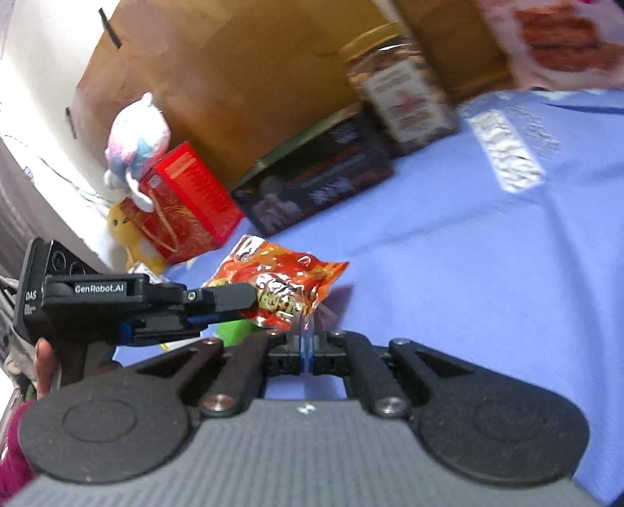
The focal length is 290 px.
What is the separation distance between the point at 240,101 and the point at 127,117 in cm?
21.5

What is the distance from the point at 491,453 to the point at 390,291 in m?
0.15

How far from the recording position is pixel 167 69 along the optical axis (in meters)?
0.42

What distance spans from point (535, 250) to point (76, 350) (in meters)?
0.27

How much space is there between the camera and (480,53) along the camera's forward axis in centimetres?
26.0

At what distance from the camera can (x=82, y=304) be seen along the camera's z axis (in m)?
0.11

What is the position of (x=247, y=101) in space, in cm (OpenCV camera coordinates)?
(-9.5, -24.9, 43.8)

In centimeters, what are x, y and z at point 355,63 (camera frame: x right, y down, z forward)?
(5.9, -21.4, 28.0)

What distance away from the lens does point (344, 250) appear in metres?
0.25

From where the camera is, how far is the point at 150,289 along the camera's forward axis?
12.7 centimetres

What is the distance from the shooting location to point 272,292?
0.502 feet

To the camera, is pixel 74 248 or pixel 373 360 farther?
pixel 74 248

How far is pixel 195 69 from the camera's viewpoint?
1.336ft

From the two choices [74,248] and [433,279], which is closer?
[433,279]

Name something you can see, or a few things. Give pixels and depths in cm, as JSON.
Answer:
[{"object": "nut jar", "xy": [402, 97], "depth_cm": 27.7}, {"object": "dark open box", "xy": [316, 187], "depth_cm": 32.8}, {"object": "brown cardboard wall", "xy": [234, 78], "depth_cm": 40.8}, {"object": "red gift box", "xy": [187, 203], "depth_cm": 47.6}]

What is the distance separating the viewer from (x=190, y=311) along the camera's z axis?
145 mm

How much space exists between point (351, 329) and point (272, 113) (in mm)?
393

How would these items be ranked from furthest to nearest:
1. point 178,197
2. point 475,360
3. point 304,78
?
point 178,197 → point 304,78 → point 475,360
